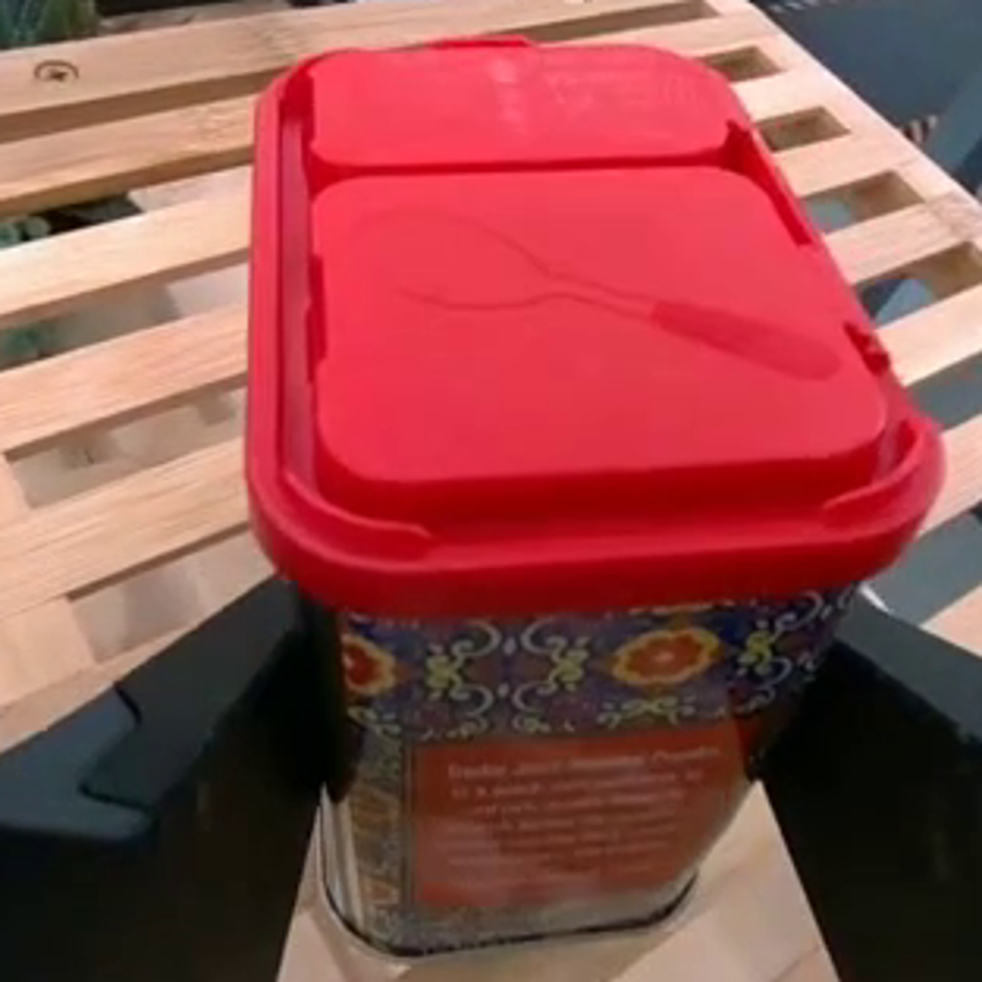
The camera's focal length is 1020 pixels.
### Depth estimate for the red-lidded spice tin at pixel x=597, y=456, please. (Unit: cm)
6.4 centimetres or so.

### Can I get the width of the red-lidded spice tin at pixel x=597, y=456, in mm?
46 millimetres wide.

